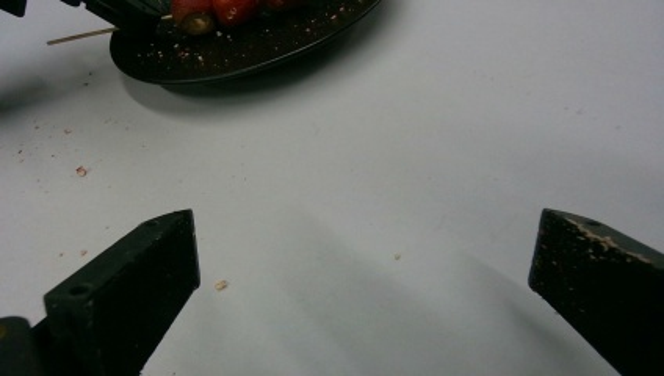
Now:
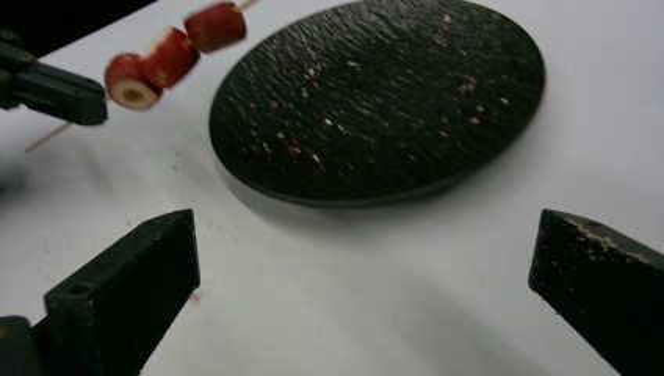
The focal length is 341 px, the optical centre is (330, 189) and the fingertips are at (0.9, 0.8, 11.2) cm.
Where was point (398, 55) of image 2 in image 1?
out of view
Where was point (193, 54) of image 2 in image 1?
out of view
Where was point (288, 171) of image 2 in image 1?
[173, 67]
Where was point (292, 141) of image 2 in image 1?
[184, 49]
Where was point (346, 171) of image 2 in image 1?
[223, 64]
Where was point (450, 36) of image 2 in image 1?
out of view
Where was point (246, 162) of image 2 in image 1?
[138, 62]
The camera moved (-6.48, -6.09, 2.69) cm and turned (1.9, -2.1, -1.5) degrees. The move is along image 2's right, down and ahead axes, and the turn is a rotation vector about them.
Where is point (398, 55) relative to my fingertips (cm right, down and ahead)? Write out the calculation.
Match in image 1: out of view, so can't triangulate
Depth by eye ≈ 24.3 cm
Right of the camera = (x - centre x) · depth / focal length = (398 - 330) · 24.3 / 341 = 4.8 cm
Down from the camera = (y - centre y) · depth / focal length = (55 - 189) · 24.3 / 341 = -9.5 cm
From the fingertips = (right, down, depth) - fingertips = (4.8, -9.5, 24.3) - (0.9, 0.8, 11.2) = (3.9, -10.3, 13.1) cm
Between the fingers? no
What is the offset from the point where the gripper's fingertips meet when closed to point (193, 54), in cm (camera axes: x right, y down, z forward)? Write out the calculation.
Match in image 1: out of view, so can't triangulate
Depth by eye ≈ 17.5 cm
Right of the camera = (x - centre x) · depth / focal length = (193 - 330) · 17.5 / 341 = -7.0 cm
Down from the camera = (y - centre y) · depth / focal length = (54 - 189) · 17.5 / 341 = -6.9 cm
From the fingertips = (right, down, depth) - fingertips = (-7.0, -6.9, 17.5) - (0.9, 0.8, 11.2) = (-7.9, -7.7, 6.3) cm
Between the fingers? no
